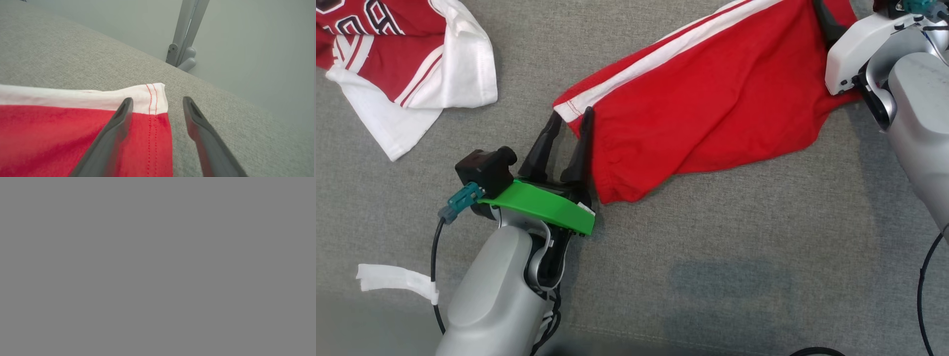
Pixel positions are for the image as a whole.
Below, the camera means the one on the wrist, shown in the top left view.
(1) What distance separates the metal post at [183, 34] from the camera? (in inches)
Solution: 17.5 in
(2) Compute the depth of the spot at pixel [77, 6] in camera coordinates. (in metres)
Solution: 0.543 m
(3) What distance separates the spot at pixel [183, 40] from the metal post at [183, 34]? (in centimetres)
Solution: 2.1 cm
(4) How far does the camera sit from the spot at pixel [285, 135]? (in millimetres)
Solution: 167 mm
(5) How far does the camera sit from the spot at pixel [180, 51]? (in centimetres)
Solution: 49.0 cm
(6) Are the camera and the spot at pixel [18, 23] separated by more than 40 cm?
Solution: no
